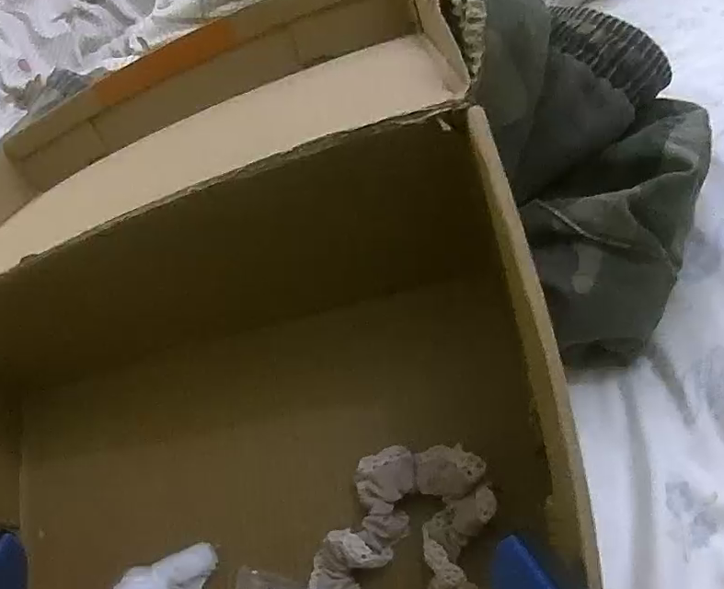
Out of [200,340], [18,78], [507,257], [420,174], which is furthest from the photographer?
[18,78]

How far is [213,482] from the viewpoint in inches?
9.33

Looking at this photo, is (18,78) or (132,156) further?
(18,78)

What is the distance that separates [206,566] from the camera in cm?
21.1

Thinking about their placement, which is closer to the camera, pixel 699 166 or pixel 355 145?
pixel 355 145

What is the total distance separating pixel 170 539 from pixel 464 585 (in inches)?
5.33

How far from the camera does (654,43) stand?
224 millimetres

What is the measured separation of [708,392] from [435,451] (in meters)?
0.12

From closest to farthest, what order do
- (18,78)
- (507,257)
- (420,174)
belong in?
(507,257), (420,174), (18,78)

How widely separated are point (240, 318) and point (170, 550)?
4.41 inches

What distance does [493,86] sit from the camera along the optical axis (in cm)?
21.2

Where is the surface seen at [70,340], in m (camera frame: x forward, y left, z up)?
(0.239, 0.135, -0.019)

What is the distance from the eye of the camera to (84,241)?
6.83 inches

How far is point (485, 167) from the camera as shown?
144 millimetres

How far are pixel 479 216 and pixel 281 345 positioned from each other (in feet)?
0.36

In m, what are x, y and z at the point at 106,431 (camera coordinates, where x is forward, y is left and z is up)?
(0.266, 0.132, -0.070)

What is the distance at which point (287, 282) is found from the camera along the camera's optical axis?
225mm

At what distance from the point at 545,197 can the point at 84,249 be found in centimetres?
18.2

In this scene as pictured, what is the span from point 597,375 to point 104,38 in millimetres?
732

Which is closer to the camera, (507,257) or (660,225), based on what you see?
(507,257)

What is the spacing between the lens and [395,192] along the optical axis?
180 millimetres

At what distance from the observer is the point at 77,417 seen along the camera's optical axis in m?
0.28

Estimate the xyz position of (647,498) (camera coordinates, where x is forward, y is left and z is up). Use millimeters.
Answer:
(194, -116, -75)
